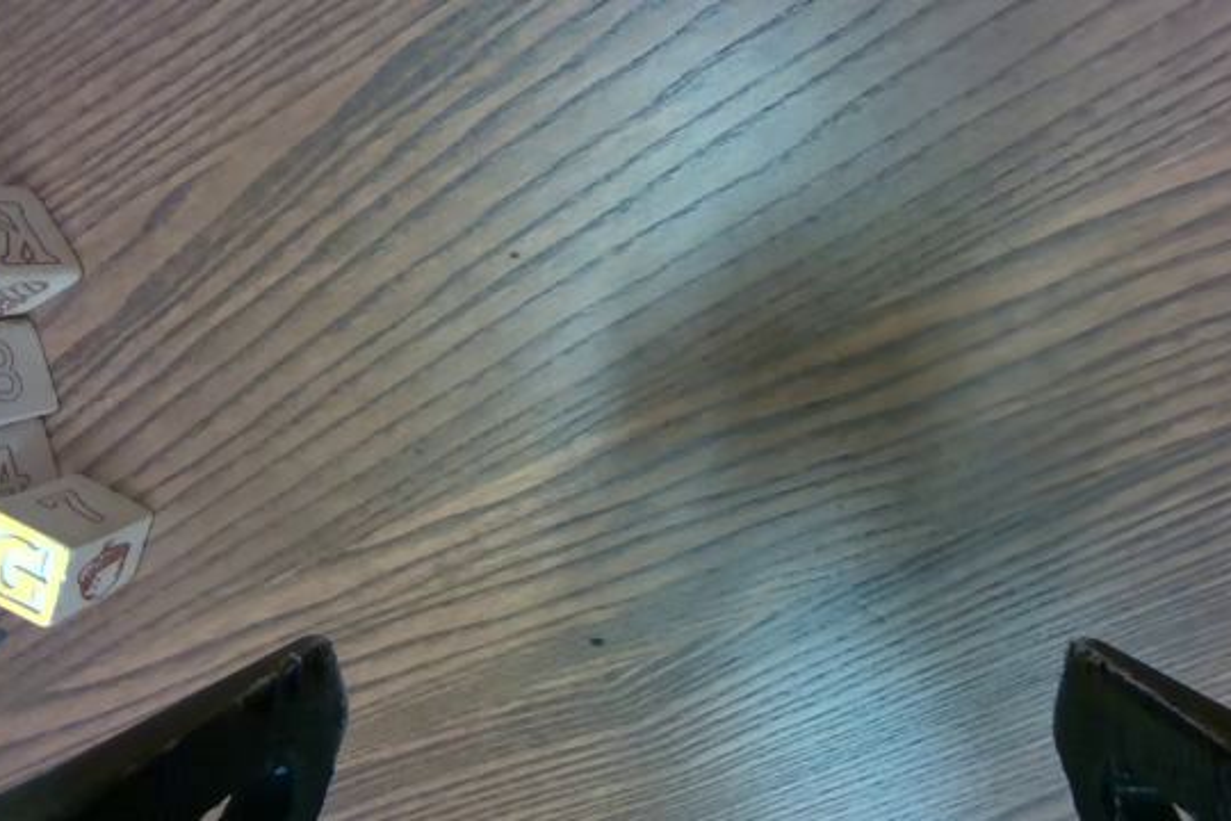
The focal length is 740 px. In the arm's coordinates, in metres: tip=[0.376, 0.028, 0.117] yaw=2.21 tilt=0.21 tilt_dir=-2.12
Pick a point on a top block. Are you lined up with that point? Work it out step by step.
Top block: at (26, 263)
Going straight down, the gripper lands at: (732, 430)
Error right in the image ≈ -0.200 m
Error up in the image ≈ 0.048 m
Image right, in the arm's axes = (cos(yaw), sin(yaw)) = (cos(2.21), sin(2.21)) = (-0.597, 0.803)
Image up, in the arm's axes = (-sin(yaw), cos(yaw)) = (-0.803, -0.597)
Move = error right · image right + error up · image up = -0.200 · (-0.597, 0.803) + 0.048 · (-0.803, -0.597) = (0.081, -0.189) m
Goal = tip + move = (0.376, 0.028) + (0.081, -0.189) = (0.457, -0.161) m
Distance to move = √(0.081² + (-0.189)²) = 0.206 m
Lined up (within 0.02 m)? 0.206 ≥ 0.02, so no
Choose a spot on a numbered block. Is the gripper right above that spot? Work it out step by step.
Numbered block: at (60, 534)
Going straight down, the gripper lands at: (732, 430)
Error right in the image ≈ -0.196 m
Error up in the image ≈ -0.031 m
Image right, in the arm's axes = (cos(yaw), sin(yaw)) = (cos(2.21), sin(2.21)) = (-0.597, 0.803)
Image up, in the arm's axes = (-sin(yaw), cos(yaw)) = (-0.803, -0.597)
Move = error right · image right + error up · image up = -0.196 · (-0.597, 0.803) + (-0.031) · (-0.803, -0.597) = (0.142, -0.139) m
Goal = tip + move = (0.376, 0.028) + (0.142, -0.139) = (0.518, -0.111) m
Distance to move = √(0.142² + (-0.139)²) = 0.199 m
Lined up (within 0.02 m)? 0.199 ≥ 0.02, so no
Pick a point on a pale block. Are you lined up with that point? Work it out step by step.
Pale block: at (14, 395)
Going straight down, the gripper lands at: (732, 430)
Error right in the image ≈ -0.218 m
Error up in the image ≈ 0.007 m
Image right, in the arm's axes = (cos(yaw), sin(yaw)) = (cos(2.21), sin(2.21)) = (-0.597, 0.803)
Image up, in the arm's axes = (-sin(yaw), cos(yaw)) = (-0.803, -0.597)
Move = error right · image right + error up · image up = -0.218 · (-0.597, 0.803) + 0.007 · (-0.803, -0.597) = (0.125, -0.179) m
Goal = tip + move = (0.376, 0.028) + (0.125, -0.179) = (0.501, -0.151) m
Distance to move = √(0.125² + (-0.179)²) = 0.218 m
Lined up (within 0.02 m)? 0.218 ≥ 0.02, so no
